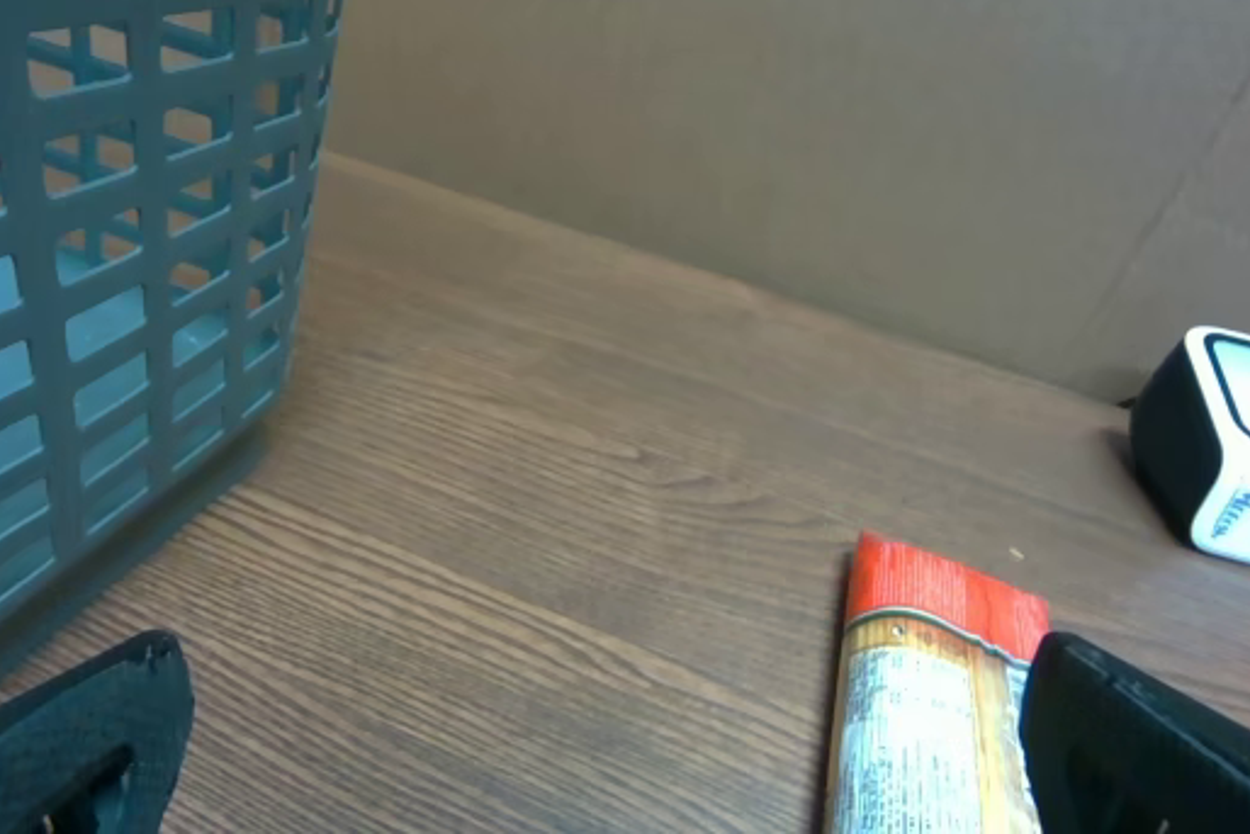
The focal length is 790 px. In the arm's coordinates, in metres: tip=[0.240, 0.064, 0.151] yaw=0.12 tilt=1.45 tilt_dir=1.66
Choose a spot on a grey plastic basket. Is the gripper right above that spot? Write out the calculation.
Grey plastic basket: at (69, 103)
Spot straight below the gripper: below the image
Gap right in the image ≈ -0.120 m
Gap up in the image ≈ 0.116 m
Image right, in the arm's axes = (cos(yaw), sin(yaw)) = (cos(0.12), sin(0.12)) = (0.993, 0.120)
Image up, in the arm's axes = (-sin(yaw), cos(yaw)) = (-0.120, 0.993)
Move = gap right × image right + gap up × image up = -0.120 × (0.993, 0.120) + 0.116 × (-0.120, 0.993) = (-0.133, 0.101) m
Goal = tip + move = (0.240, 0.064) + (-0.133, 0.101) = (0.107, 0.165) m
Distance to move = √((-0.133)² + 0.101²) = 0.167 m
Lined up (within 0.02 m)? 0.167 ≥ 0.02, so no
